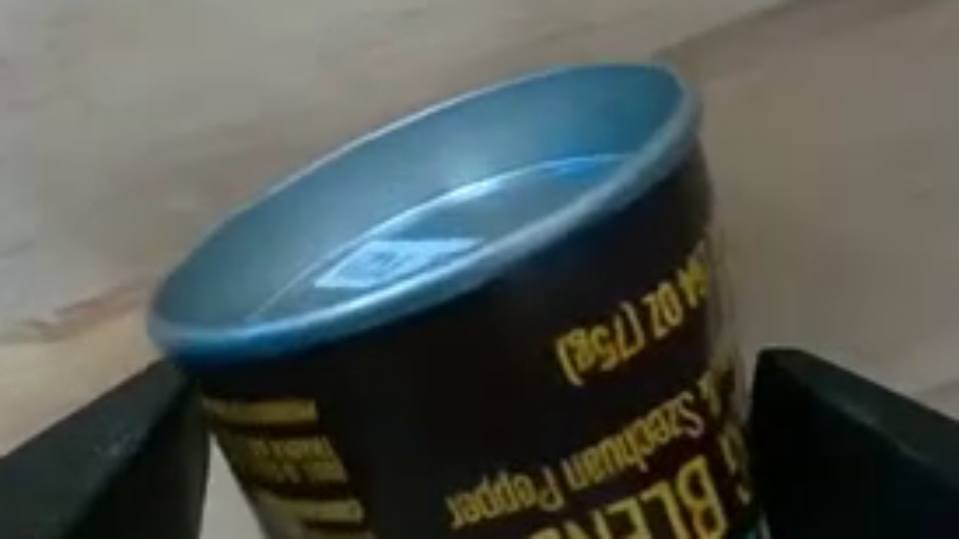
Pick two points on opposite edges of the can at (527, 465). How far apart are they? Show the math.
Real size ≈ 3.9 cm
Edge pixels: (258, 509), (739, 432)
Apparent size = √((739 − 258)² + (509 − 432)²) = 487 px
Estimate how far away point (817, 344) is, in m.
0.13
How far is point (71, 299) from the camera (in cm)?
12.6
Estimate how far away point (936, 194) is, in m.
0.12
